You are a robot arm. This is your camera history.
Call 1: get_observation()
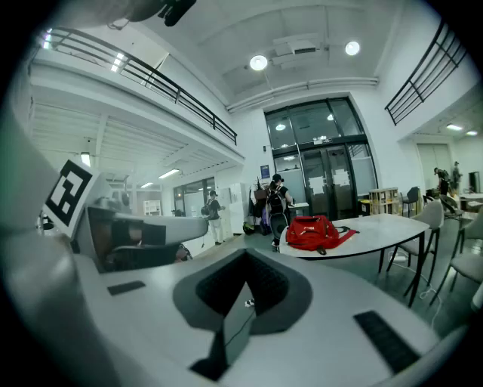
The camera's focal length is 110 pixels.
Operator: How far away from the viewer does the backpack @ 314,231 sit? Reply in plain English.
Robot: The range from the camera to the backpack @ 314,231 is 2.3 ft.
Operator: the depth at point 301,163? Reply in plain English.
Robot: Point 301,163 has a depth from the camera of 11.4 ft.
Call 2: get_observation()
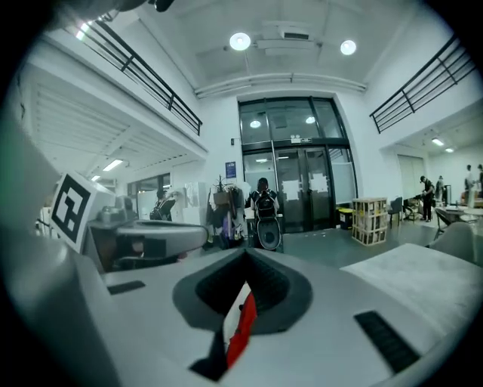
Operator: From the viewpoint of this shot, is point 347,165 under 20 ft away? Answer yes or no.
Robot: Yes
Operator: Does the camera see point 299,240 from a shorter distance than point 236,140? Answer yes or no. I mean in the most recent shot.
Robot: Yes
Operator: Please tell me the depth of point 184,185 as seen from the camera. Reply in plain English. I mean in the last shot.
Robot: In camera coordinates, point 184,185 has a depth of 10.2 ft.
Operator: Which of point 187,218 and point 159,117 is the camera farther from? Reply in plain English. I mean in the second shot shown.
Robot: Measured from the camera, the farther of point 187,218 and point 159,117 is point 187,218.
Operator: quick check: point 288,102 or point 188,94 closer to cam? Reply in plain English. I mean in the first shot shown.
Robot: Comparing point 288,102 with point 188,94, the nearer to the camera is point 188,94.
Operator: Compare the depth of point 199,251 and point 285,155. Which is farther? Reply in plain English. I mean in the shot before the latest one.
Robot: Comparing how far point 199,251 and point 285,155 are from the camera, the farther is point 285,155.
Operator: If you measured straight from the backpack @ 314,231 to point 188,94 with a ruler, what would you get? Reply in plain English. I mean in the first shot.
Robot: A straight line from the backpack @ 314,231 to point 188,94 would be 11.4 ft long.
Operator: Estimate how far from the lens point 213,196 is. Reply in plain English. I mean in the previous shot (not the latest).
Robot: Point 213,196 sits 11.3 ft from the camera.
